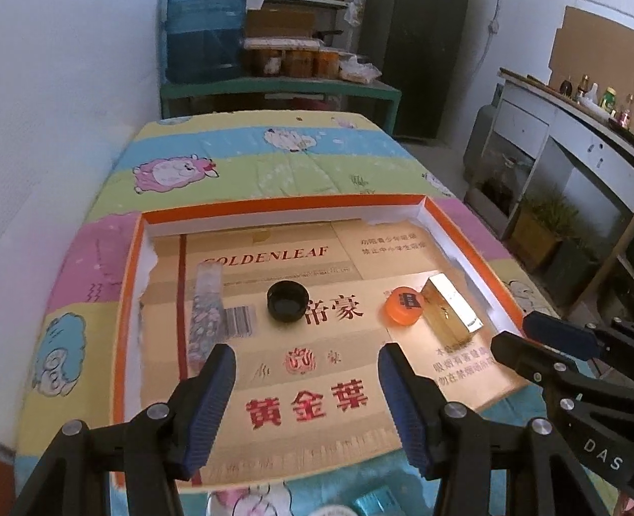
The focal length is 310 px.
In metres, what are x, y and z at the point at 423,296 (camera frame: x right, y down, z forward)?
(0.092, 0.033, 0.257)

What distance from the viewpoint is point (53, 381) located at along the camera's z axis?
14.9 centimetres

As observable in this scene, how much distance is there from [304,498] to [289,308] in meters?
0.130

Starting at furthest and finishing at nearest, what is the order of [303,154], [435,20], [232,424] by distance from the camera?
[435,20] → [303,154] → [232,424]

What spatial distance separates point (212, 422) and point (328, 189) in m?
0.328

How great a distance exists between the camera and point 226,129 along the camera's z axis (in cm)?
51.2

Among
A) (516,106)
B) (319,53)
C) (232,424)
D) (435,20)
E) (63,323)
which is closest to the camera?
(232,424)

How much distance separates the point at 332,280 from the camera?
0.257m

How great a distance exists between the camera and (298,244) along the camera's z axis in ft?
0.946

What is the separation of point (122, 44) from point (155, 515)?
646 millimetres

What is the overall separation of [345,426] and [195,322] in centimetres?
11.5

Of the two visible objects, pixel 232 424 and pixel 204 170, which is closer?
pixel 232 424

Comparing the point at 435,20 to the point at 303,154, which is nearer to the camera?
the point at 303,154

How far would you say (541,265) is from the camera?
1.094 m

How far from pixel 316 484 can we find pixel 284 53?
109.4 cm

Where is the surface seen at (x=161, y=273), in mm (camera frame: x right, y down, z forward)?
(-131, 13, 239)

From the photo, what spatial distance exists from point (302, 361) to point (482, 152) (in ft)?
5.059

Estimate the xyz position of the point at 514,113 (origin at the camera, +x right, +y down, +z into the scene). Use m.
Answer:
(0.897, -0.658, 1.084)

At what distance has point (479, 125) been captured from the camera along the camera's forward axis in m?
1.493

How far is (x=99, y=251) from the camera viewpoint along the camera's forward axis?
0.821 feet

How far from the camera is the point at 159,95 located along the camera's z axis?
29.50 inches

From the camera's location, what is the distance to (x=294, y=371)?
19.3 centimetres

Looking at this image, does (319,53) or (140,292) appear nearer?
(140,292)
